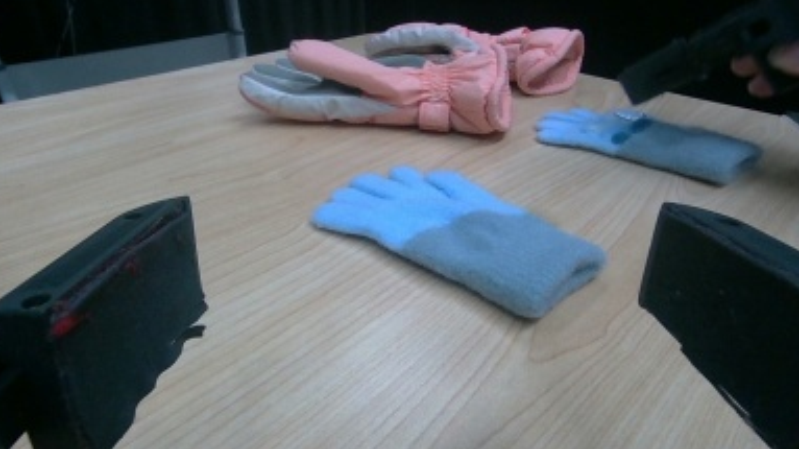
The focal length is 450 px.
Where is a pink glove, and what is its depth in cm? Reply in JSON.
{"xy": [441, 95], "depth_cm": 32.3}
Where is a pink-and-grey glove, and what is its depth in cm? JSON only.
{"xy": [545, 51], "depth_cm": 39.6}
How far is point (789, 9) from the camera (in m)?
0.227
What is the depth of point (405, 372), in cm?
15.8
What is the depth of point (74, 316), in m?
0.061
